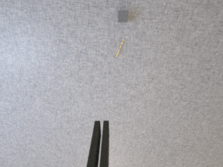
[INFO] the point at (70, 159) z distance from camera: 21.5 inches
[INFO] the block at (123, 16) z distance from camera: 12.3 inches
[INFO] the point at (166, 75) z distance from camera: 15.3 inches
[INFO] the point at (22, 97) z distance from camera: 17.2 inches
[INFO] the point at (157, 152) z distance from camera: 20.2 inches
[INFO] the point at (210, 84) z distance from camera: 15.6 inches
